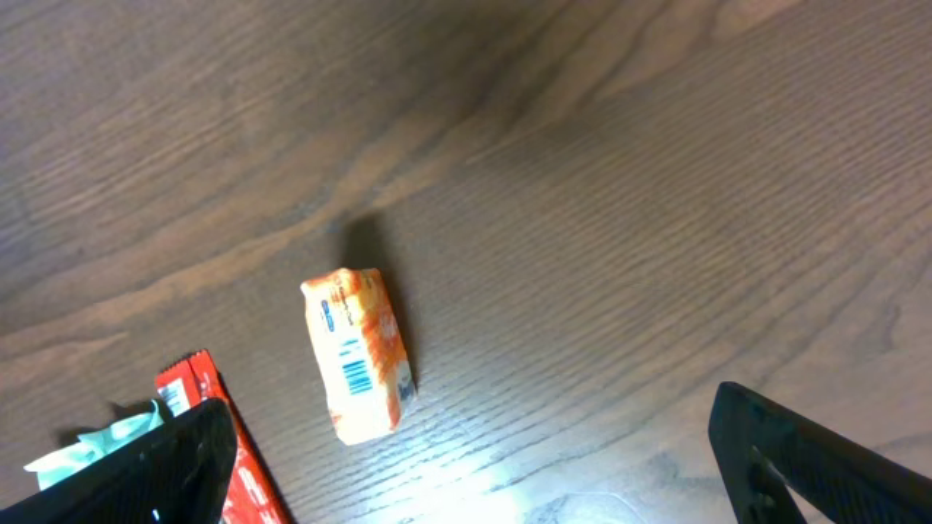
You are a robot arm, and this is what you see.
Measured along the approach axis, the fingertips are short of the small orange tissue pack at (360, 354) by 4 in.
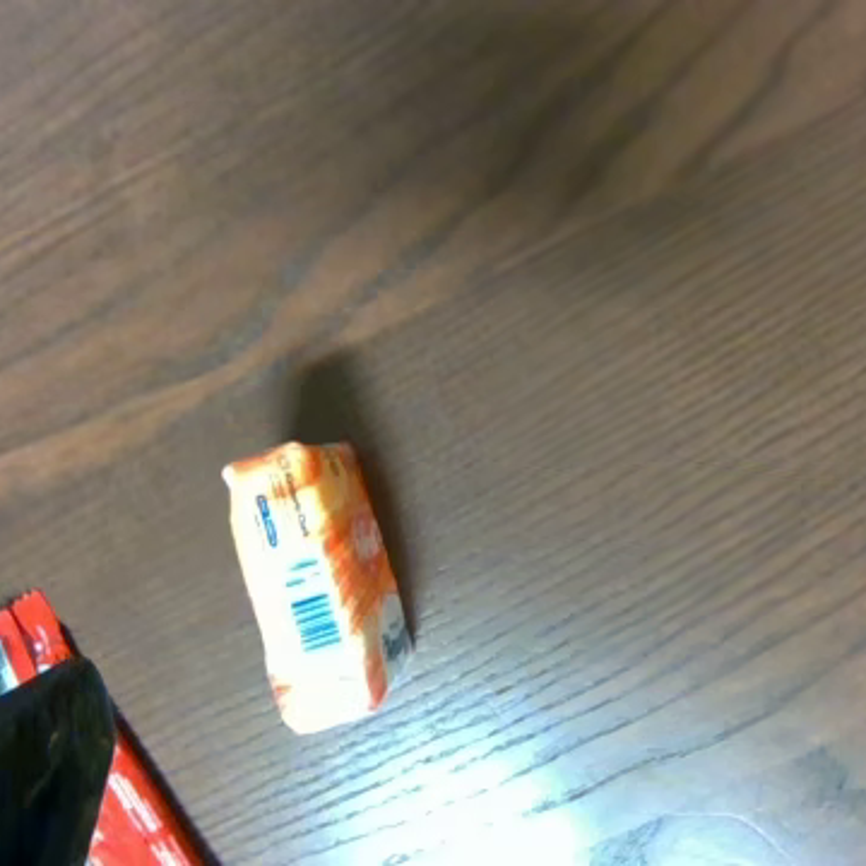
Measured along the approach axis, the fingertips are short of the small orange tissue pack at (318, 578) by 4 in.
